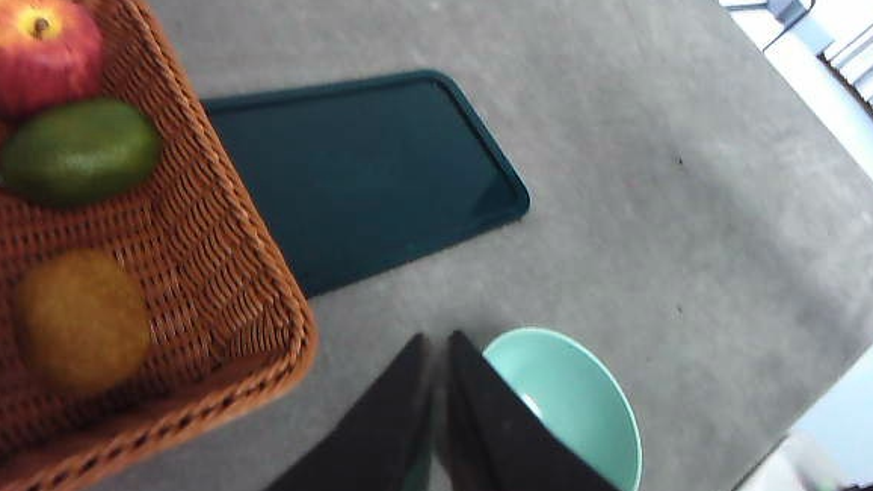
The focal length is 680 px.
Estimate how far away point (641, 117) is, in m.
0.748
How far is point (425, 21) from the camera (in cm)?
66.7
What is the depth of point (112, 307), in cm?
32.8
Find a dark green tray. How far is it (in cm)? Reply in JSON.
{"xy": [363, 174], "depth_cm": 51.4}
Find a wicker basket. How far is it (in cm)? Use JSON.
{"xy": [234, 263], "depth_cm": 37.9}
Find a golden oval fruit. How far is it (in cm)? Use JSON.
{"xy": [80, 322], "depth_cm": 32.1}
